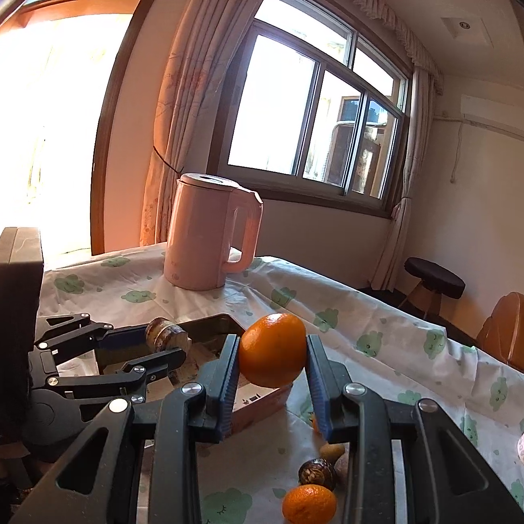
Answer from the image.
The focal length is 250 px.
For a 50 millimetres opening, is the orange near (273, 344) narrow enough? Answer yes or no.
yes
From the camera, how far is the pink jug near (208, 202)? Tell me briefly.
Maybe 415 millimetres.
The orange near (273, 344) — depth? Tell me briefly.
103 millimetres or so.
